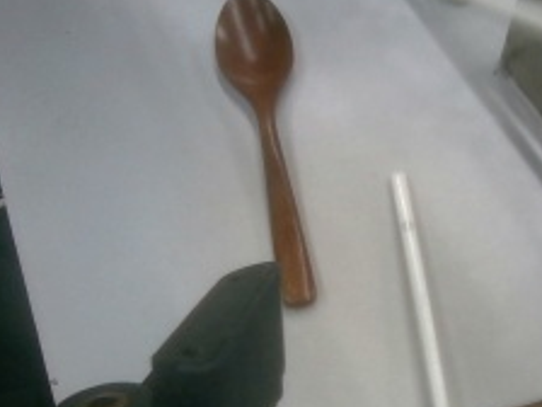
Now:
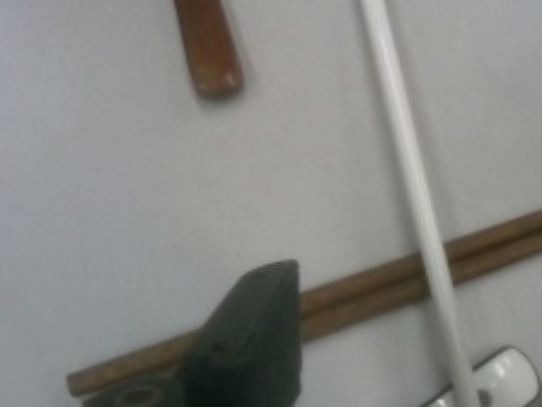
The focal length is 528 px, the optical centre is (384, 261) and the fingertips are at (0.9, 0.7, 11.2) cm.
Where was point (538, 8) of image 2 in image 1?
[528, 252]
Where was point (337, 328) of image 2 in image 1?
out of view
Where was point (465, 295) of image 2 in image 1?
out of view
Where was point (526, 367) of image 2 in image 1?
out of view
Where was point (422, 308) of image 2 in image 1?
out of view
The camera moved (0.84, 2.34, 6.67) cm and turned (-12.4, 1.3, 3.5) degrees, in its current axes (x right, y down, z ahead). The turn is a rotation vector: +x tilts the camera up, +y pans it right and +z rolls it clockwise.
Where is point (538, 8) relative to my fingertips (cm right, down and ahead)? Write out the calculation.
Same point in image 1: (528, 252)
Lens distortion: small
With the camera's turn undone = (528, 252) rotated by (12.4, -1.3, -3.5) degrees = (515, 127)
Shift in y = 127 − 8 = 119 px
Pixels from centre = 127 − 261 = -134 px
Depth = (focal length × move down − pixels from centre × move ahead) / shift = (528 × 2.34 − (-134) × 6.67) / 119 = (1235.52 − (-893.78)) / 119 = 2129.3 / 119 = 17.9 cm
Right of the camera = (x − centre x) × depth / focal length = (538 − 384) × 17.9 / 528 = 5.2 cm
Down from the camera = (y − centre y) × depth / focal length = (8 − 261) × 17.9 / 528 = -8.6 cm
From the fingertips = (right, down, depth) − fingertips = (5.2, -8.6, 17.9) − (0.9, 0.7, 11.2) = (4.3, -9.3, 6.7) cm
Between the fingers? no
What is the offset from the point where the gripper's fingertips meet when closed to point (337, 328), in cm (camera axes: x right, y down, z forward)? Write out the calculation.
Same point in image 1: out of view, so can't triangulate
Depth ≈ 15.4 cm
Right of the camera = (x − centre x) × depth / focal length = (337 − 384) × 15.4 / 528 = -1.4 cm
Down from the camera = (y − centre y) × depth / focal length = (328 − 261) × 15.4 / 528 = 2.0 cm
From the fingertips = (right, down, depth) − fingertips = (-1.4, 2.0, 15.4) − (0.9, 0.7, 11.2) = (-2.3, 1.3, 4.2) cm
Between the fingers? no
